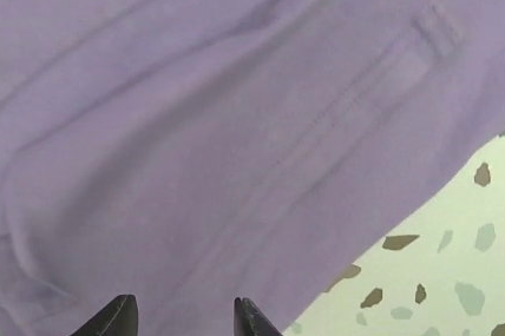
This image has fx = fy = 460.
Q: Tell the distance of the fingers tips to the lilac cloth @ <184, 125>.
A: 3.3 inches.
